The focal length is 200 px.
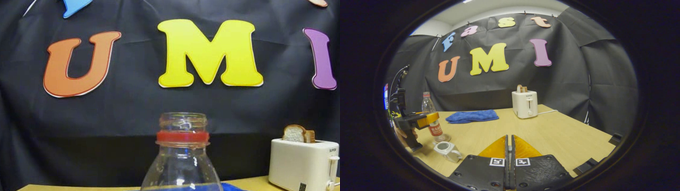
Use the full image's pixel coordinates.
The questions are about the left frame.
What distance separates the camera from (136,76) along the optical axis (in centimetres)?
60.0

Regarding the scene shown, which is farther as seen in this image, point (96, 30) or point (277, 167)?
point (96, 30)

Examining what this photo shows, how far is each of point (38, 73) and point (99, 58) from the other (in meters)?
0.249

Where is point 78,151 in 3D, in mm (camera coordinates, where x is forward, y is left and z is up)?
(527, 291, -180)

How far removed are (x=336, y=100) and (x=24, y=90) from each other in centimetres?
124.7

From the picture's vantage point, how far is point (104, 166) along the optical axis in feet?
1.728

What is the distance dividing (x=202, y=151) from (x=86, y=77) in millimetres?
583

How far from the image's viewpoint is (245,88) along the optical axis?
2.015 ft

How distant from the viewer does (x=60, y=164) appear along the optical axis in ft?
1.696

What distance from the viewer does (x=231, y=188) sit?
1.346 feet

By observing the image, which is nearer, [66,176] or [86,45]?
[66,176]

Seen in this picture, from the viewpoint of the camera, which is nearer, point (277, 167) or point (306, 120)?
point (277, 167)

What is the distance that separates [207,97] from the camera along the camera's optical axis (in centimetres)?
59.5

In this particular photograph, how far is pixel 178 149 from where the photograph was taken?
0.315 feet

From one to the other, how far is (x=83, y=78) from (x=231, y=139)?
1.741 feet

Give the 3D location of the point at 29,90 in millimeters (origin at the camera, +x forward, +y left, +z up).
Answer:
(559, 503, 60)

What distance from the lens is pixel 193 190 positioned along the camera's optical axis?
0.276 feet
